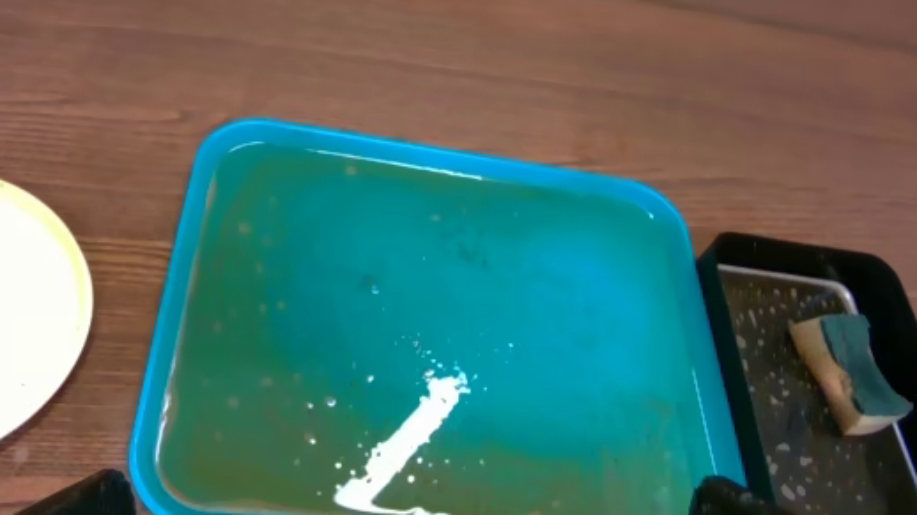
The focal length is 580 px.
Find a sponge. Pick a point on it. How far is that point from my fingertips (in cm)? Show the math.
Where the fingertips would meet: pixel (405, 500), depth: about 9.5 cm
Sponge: pixel (831, 337), depth: about 46.6 cm
Forward = object depth - fingertip depth = 46.6 - 9.5 = 37.1 cm
Right of the fingertips: about 34.5 cm
Down from the fingertips: about -0.1 cm
Total distance = sqrt(forward^2 + right^2 + down^2) = sqrt(37.1^2 + 34.5^2 + (-0.1)^2) = 50.7 cm
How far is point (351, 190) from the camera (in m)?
0.455
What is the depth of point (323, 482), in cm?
35.4
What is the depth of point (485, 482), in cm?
37.8
